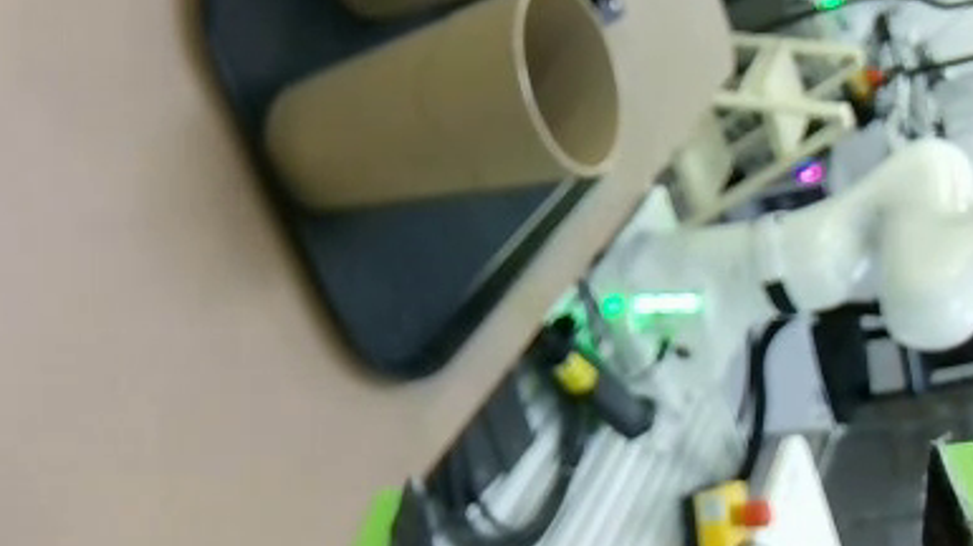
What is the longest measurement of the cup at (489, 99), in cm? 16.7 centimetres
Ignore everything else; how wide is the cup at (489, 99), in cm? 7.3 centimetres
